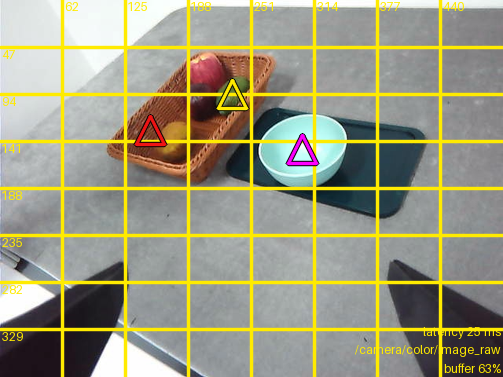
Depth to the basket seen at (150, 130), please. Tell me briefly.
I'd say 63.2 centimetres.
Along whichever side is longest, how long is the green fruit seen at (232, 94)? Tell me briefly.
My estimate is 7.4 centimetres.
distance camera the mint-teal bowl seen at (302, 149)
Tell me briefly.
Roughly 53.4 centimetres from the viewpoint.
